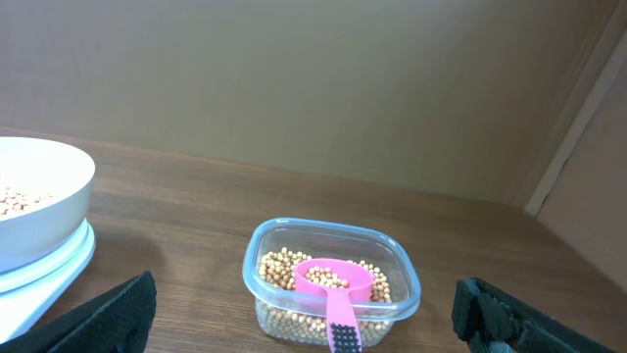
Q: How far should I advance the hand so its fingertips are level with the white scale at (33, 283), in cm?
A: about 13.3 centimetres
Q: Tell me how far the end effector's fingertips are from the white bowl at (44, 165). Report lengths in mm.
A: about 381 millimetres
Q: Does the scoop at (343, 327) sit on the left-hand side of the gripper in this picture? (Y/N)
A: N
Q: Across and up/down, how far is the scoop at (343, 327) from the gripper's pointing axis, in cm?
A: 2.1 centimetres right, 10.7 centimetres down
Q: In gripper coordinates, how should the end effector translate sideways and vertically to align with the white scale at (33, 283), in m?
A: 0.237 metres left, 0.124 metres down
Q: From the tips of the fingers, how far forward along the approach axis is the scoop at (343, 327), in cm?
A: about 7.7 centimetres
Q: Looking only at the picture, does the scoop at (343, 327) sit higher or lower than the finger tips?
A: lower
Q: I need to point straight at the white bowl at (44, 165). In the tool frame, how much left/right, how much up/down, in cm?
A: 28.9 centimetres left, 5.9 centimetres down
